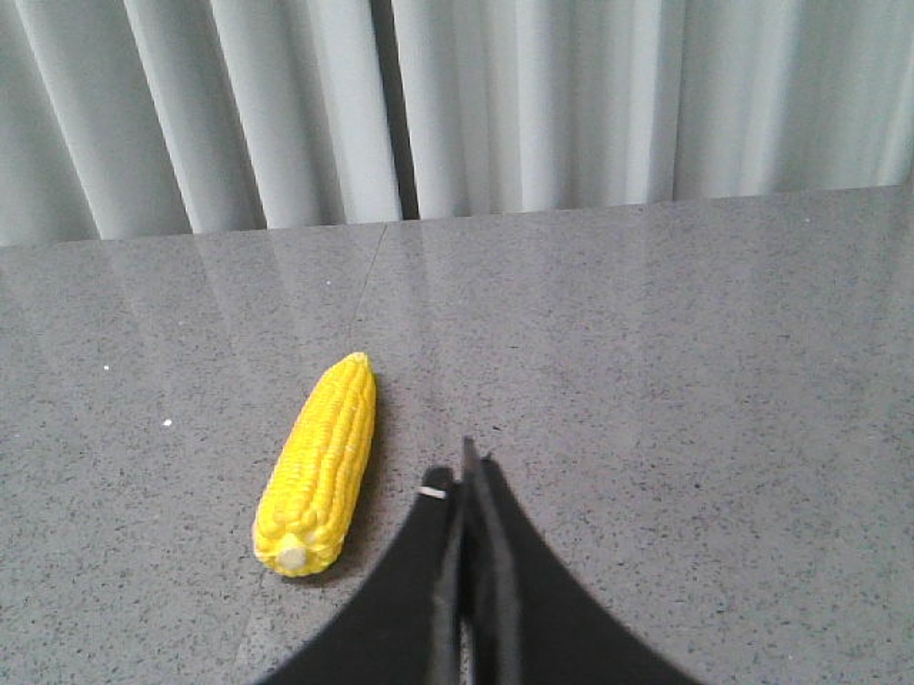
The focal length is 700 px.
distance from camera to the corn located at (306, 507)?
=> That's 35.0 centimeters.
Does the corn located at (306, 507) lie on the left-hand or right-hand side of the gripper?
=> Hmm, left.
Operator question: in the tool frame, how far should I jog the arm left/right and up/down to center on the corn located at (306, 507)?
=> The gripper should go 7.7 centimeters left and 13.6 centimeters down.
